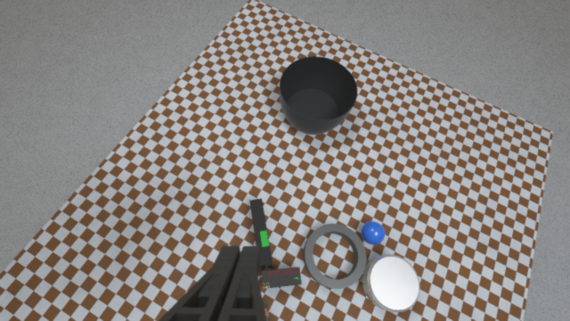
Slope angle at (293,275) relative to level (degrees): 0°
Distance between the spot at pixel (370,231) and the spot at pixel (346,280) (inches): 3.5 inches
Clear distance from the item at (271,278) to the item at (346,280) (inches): 0.5 inches
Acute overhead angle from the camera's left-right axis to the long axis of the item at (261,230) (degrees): 79°
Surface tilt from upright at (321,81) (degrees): 17°
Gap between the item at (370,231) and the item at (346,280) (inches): 0.3 inches
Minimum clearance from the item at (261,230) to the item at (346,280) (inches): 2.1 inches
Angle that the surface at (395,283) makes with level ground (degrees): 0°
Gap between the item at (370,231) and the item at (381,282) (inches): 0.7 inches
